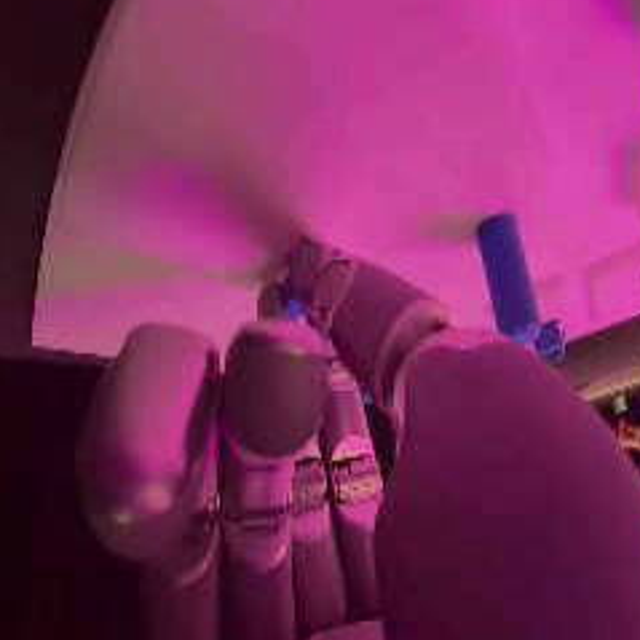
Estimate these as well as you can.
quick q: the point at (x=552, y=49) under 6 in from the cam? Reply YES or NO.
Answer:
YES
what's the real distance the point at (x=552, y=49) to the point at (x=196, y=116)
Answer:
approximately 3.6 in
Which is the more distant of the point at (x=352, y=87) and the point at (x=373, y=196)?
Answer:
the point at (x=373, y=196)
Which of the point at (x=587, y=314) and the point at (x=196, y=116) is at the greater distance from the camera?
Answer:
the point at (x=587, y=314)
Length of the straight line joining the point at (x=587, y=314) and the point at (x=352, y=87)?
Answer:
approximately 10.1 in
Work out how far the point at (x=483, y=317) is from the camera's viewpoint.
Answer:
approximately 8.5 in
Find the distance between the point at (x=577, y=309) and the camera.
Answer:
approximately 8.8 in
Checking: how far is the point at (x=577, y=309) from the point at (x=373, y=196)?
Answer:
approximately 7.8 in
